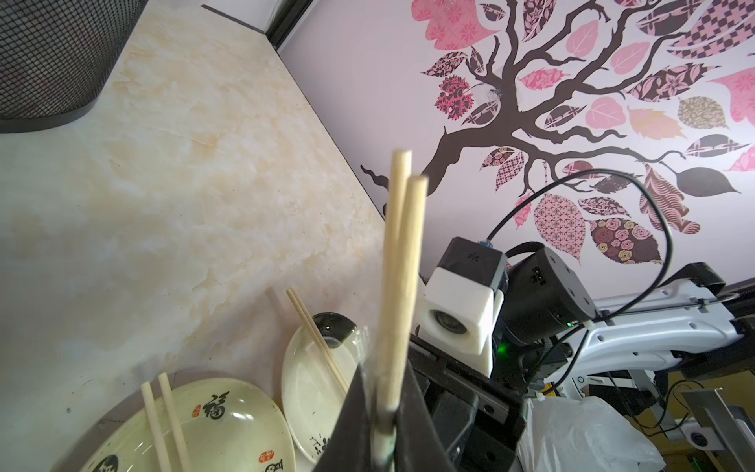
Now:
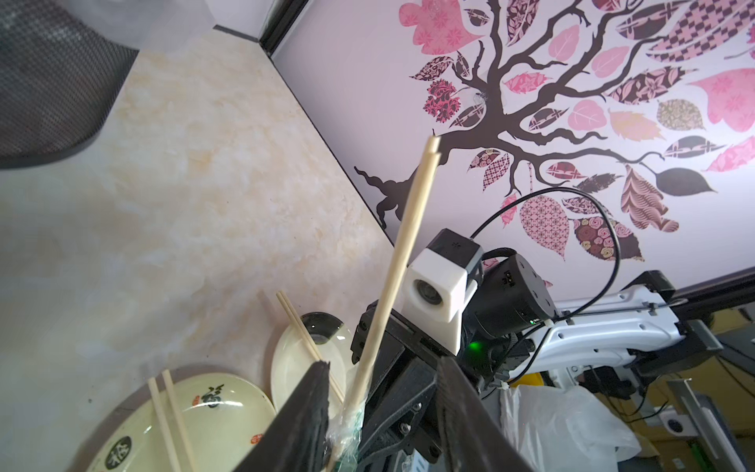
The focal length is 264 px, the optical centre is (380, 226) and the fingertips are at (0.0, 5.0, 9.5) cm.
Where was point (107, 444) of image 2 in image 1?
[88, 464]
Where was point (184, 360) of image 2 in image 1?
[183, 363]
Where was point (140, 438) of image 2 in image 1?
[129, 457]
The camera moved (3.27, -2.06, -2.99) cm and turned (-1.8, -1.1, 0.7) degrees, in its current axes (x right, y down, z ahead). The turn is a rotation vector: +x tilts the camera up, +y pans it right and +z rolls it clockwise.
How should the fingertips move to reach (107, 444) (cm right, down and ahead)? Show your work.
Match in image 1: (88, 464)
Lens distortion: small
Without the rotation = (88, 464) rotated by (1.8, 1.1, -0.7) degrees = (109, 448)
Shift in y = 448 - 444 = 4 px, too small to triangulate
Depth: about 19.0 cm
Right of the camera: about -19.7 cm
Down from the camera: about 14.7 cm
From the fingertips = (right, down, depth) - fingertips = (-19.7, 14.7, 19.0) - (0.0, 5.0, 9.5) = (-19.7, 9.7, 9.5) cm
Between the fingers? no
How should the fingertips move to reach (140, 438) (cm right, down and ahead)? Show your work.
Match in image 1: (129, 457)
Lens distortion: small
Without the rotation = (129, 457) rotated by (1.8, 1.1, -0.7) degrees = (147, 442)
Shift in x = 147 - 140 = 7 px, too small to triangulate
Depth: about 21.2 cm
Right of the camera: about -19.3 cm
Down from the camera: about 16.0 cm
From the fingertips = (right, down, depth) - fingertips = (-19.3, 16.0, 21.2) - (0.0, 5.0, 9.5) = (-19.3, 11.0, 11.7) cm
Between the fingers? no
